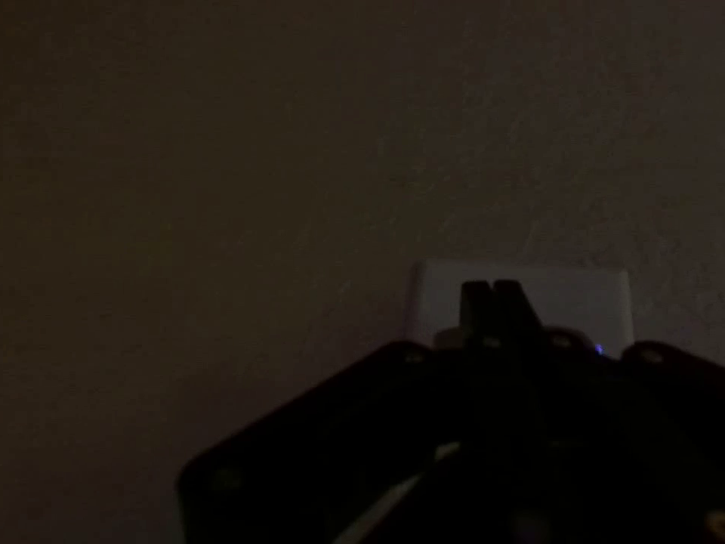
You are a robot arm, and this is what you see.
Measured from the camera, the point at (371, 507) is 115 mm away.
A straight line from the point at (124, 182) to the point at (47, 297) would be 70 mm long.
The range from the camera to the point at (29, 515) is 208 mm.
